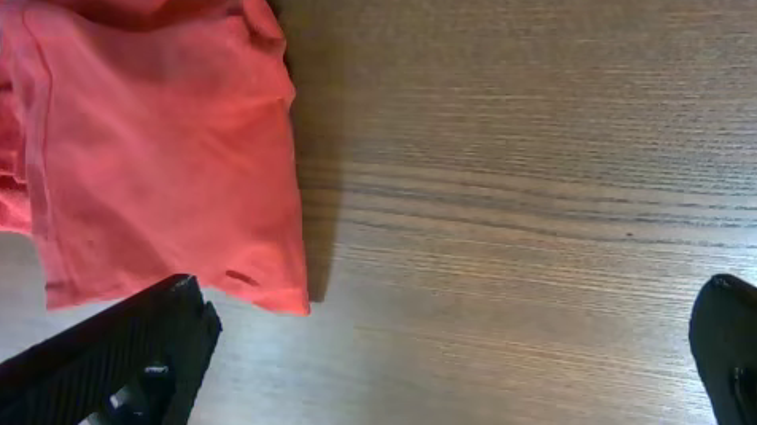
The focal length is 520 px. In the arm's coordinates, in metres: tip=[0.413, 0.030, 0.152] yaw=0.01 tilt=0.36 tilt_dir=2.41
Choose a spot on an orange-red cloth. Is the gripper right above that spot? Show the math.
Orange-red cloth: at (121, 131)
Where the gripper would land: (542, 178)
Error right in the image ≈ -0.203 m
Error up in the image ≈ 0.022 m
Image right, in the arm's axes = (cos(yaw), sin(yaw)) = (cos(0.01), sin(0.01)) = (1.000, 0.010)
Image up, in the arm's axes = (-sin(yaw), cos(yaw)) = (-0.010, 1.000)
Move = error right × image right + error up × image up = -0.203 × (1.000, 0.010) + 0.022 × (-0.010, 1.000) = (-0.203, 0.020) m
Goal = tip + move = (0.413, 0.030) + (-0.203, 0.020) = (0.210, 0.050) m
Length of the move = √((-0.203)² + 0.020²) = 0.204 m
Lined up (within 0.02 m)? 0.204 ≥ 0.02, so no
